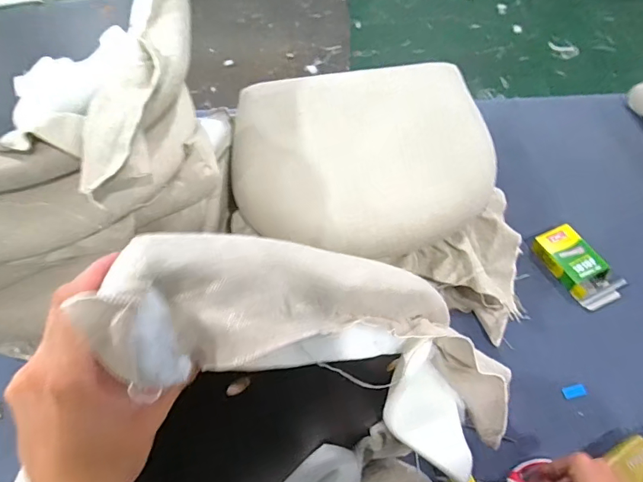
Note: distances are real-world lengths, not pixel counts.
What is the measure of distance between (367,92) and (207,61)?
2176 millimetres

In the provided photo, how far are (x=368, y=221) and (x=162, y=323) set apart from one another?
437 mm

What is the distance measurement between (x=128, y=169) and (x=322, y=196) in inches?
10.91

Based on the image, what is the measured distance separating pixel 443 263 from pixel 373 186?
0.528ft

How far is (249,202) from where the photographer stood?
71.2 centimetres

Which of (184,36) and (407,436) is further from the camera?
(184,36)

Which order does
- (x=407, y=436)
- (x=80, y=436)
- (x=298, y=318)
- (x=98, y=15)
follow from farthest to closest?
(x=98, y=15) > (x=407, y=436) > (x=298, y=318) > (x=80, y=436)

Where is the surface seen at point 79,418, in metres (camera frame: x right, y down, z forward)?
(-0.135, 0.099, 0.253)

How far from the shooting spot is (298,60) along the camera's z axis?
2.695 m

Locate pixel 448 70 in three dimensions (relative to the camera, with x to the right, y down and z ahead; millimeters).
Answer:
(253, -339, 889)

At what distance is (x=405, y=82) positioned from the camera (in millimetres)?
844

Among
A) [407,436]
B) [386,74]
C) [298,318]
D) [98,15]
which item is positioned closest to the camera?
[298,318]

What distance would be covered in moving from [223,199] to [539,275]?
0.610m

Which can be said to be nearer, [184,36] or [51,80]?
[51,80]

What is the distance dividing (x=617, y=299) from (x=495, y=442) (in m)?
0.413

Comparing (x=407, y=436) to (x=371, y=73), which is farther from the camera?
(x=371, y=73)

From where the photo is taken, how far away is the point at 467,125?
0.745 m

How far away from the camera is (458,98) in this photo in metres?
0.803

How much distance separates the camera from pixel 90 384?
0.253 metres

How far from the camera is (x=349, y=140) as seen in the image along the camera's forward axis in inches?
29.64

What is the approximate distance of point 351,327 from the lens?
383 millimetres

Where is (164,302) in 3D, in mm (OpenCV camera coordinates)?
(-88, 35, 254)

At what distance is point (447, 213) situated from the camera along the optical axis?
66.0 cm
